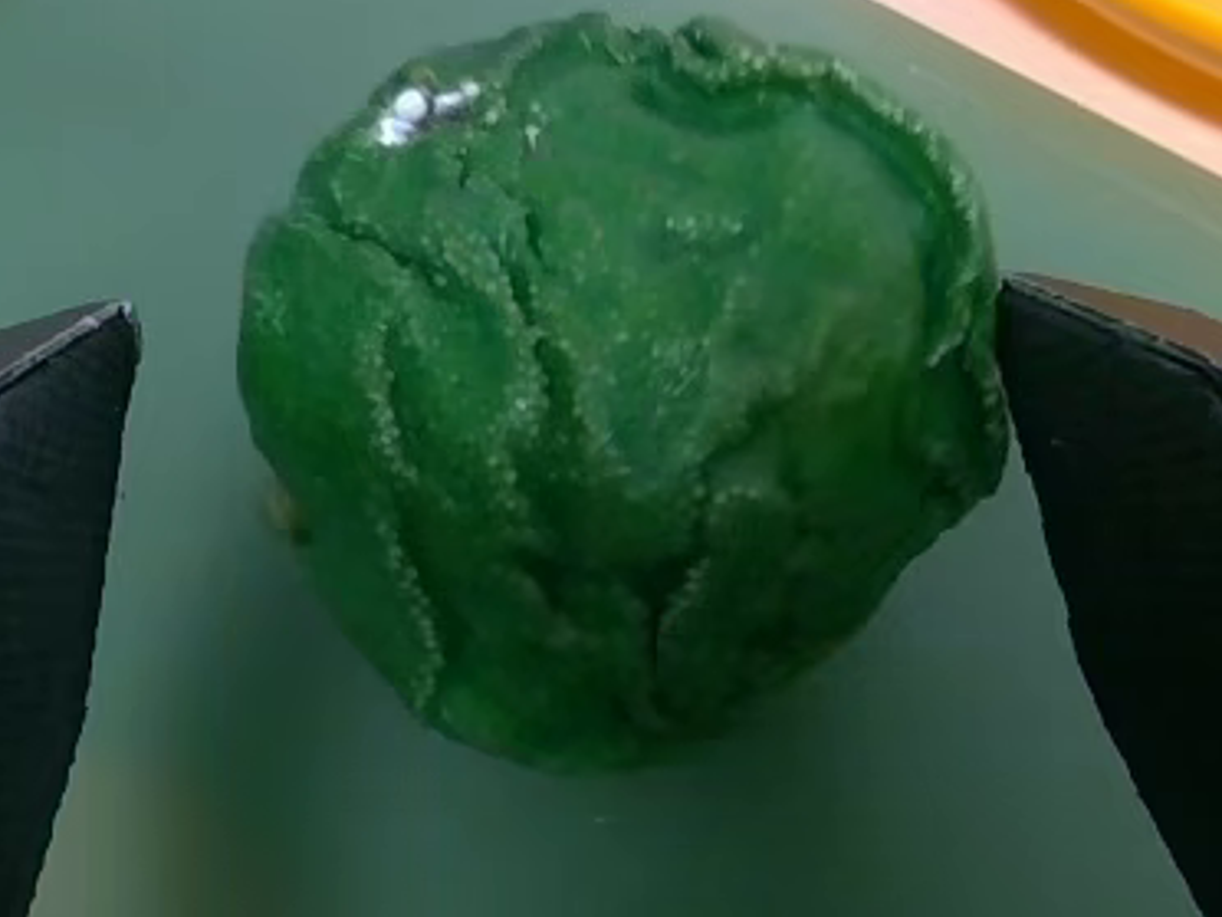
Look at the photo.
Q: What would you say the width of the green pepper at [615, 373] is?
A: Around 0.055 metres.
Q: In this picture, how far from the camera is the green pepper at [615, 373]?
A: Around 0.084 metres.
